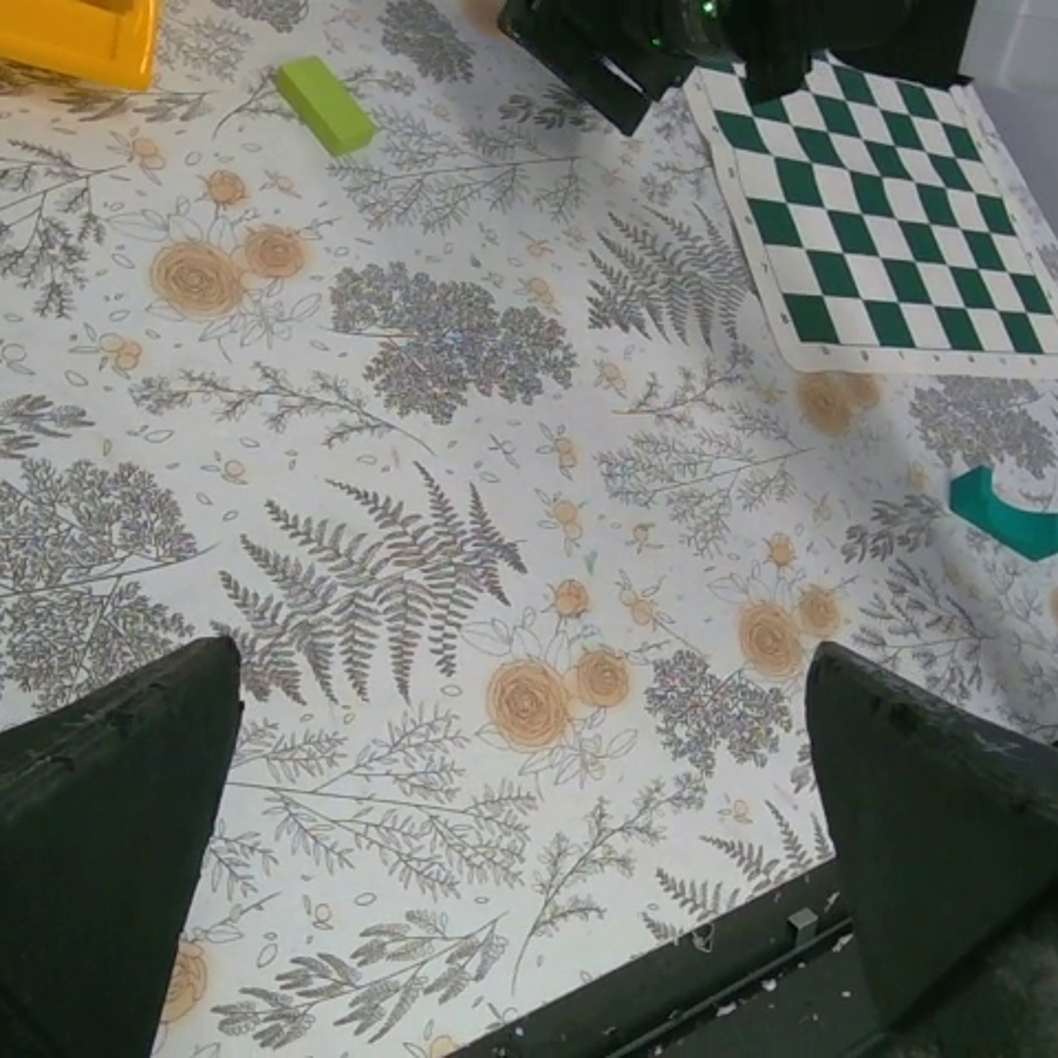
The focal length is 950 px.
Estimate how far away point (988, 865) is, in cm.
8.8
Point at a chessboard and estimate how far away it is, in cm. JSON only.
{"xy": [898, 274], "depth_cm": 66.8}
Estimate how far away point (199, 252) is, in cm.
42.4
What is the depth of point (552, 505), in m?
0.46
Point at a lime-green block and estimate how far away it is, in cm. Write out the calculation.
Pixel: (314, 89)
Edge pixels: (288, 63), (360, 146)
Apparent span = √((360 − 288)² + (146 − 63)²) = 110 px
Real span ≈ 5.5 cm
Distance from the camera = focal length × real span ÷ apparent span = 950 × 5.5 ÷ 110 = 47.5 cm
